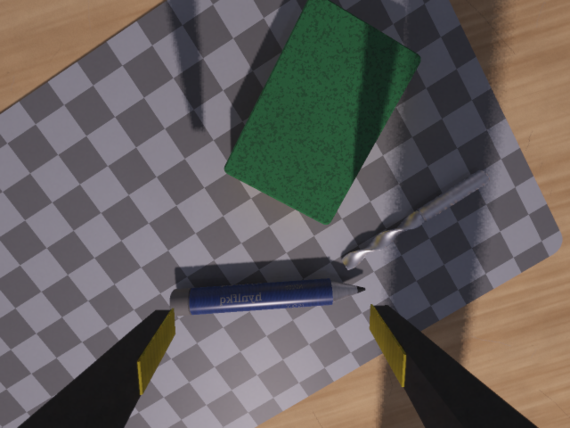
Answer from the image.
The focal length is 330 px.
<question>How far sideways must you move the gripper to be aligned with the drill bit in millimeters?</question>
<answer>right by 98 mm</answer>
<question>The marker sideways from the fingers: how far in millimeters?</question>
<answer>left by 9 mm</answer>
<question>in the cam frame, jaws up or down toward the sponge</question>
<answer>up</answer>
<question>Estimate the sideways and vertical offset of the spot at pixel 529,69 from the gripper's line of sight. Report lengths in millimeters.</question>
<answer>right by 169 mm; up by 126 mm</answer>
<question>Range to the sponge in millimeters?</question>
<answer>about 181 mm</answer>
